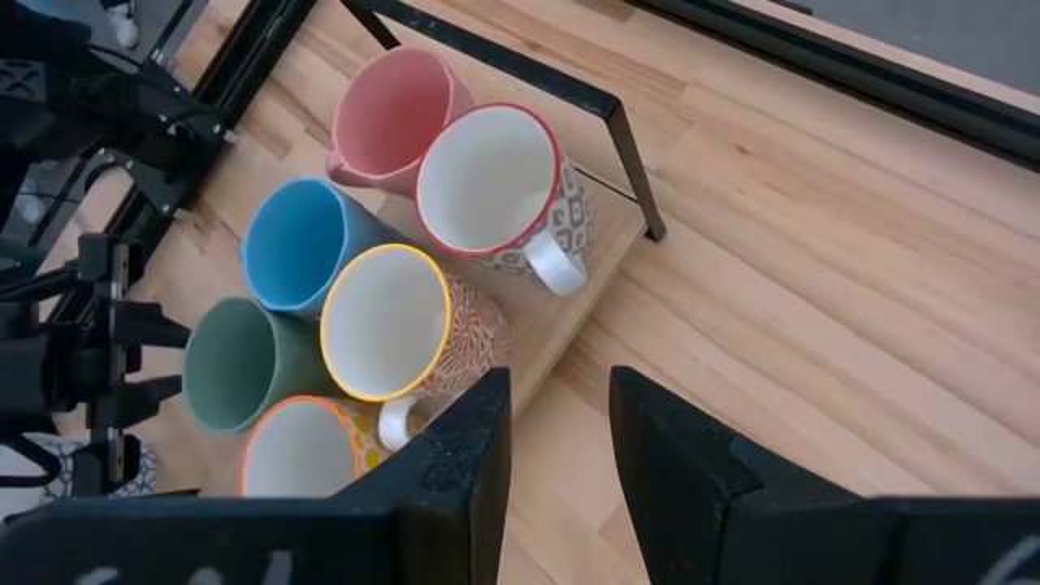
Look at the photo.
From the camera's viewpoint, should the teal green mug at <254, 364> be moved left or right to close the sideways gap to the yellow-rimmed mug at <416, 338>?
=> right
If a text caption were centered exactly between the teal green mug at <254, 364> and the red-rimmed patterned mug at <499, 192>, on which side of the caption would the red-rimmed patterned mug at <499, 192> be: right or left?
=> right
